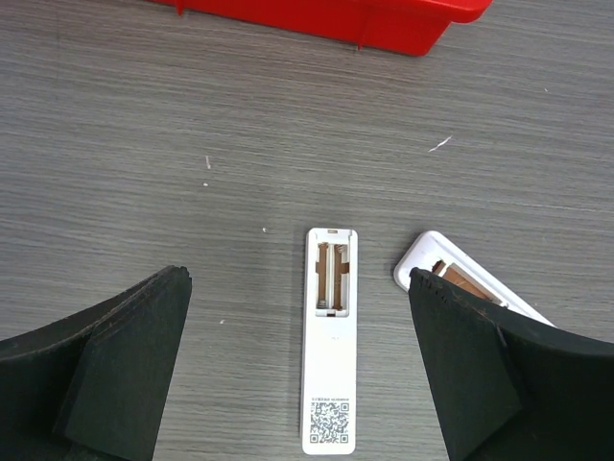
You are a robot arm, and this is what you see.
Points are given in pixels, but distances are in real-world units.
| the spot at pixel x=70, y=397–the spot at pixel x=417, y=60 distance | 33 centimetres |
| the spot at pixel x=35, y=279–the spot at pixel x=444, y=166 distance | 32 centimetres |
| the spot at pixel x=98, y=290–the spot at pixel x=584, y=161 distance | 40 centimetres |
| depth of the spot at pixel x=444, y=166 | 30 centimetres |
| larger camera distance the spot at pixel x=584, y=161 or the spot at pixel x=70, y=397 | The spot at pixel x=584, y=161 |
